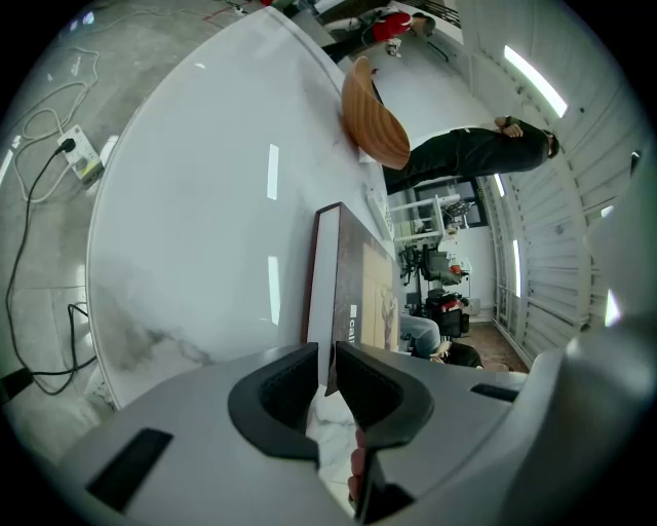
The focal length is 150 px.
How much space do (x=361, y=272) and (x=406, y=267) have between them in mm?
2872

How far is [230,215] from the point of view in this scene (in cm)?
8.3

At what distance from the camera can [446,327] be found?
2.262m

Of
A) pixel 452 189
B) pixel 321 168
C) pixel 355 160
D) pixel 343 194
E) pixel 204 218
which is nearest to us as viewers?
pixel 204 218

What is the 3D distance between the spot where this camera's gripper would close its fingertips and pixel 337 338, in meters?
0.005

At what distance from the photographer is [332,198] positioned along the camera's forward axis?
0.575ft

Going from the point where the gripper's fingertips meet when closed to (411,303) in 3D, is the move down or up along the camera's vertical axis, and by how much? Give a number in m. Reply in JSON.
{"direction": "down", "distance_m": 0.742}

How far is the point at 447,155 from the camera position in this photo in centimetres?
66.7

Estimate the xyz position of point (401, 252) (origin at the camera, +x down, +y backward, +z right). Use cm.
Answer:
(-17.5, -256.4, 130.0)

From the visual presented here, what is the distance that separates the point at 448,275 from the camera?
7.067 ft

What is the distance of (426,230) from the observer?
8.977ft

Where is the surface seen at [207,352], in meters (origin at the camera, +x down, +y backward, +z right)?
(0.049, -0.064, -0.065)

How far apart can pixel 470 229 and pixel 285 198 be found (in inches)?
231.63

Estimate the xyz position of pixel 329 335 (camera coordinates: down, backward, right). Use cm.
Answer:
(5.4, -10.9, 0.1)

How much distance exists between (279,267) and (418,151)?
3.429ft

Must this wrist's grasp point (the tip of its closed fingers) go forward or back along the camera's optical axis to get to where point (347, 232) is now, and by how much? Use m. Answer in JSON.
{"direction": "forward", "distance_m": 0.023}

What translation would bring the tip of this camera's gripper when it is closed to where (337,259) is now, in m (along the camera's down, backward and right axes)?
(-0.056, -0.011, 0.000)

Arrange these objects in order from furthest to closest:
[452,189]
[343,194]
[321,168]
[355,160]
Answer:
[452,189], [355,160], [343,194], [321,168]

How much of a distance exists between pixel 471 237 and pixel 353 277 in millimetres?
5780

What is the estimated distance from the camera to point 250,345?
85 mm

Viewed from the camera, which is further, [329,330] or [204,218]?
[329,330]

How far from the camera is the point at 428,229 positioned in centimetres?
272.0

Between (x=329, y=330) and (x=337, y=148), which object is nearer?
(x=329, y=330)

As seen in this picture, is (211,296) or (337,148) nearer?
(211,296)

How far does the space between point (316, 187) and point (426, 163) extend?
95.2 centimetres

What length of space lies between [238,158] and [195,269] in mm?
78

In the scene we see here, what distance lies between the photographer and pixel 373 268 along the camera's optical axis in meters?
0.162
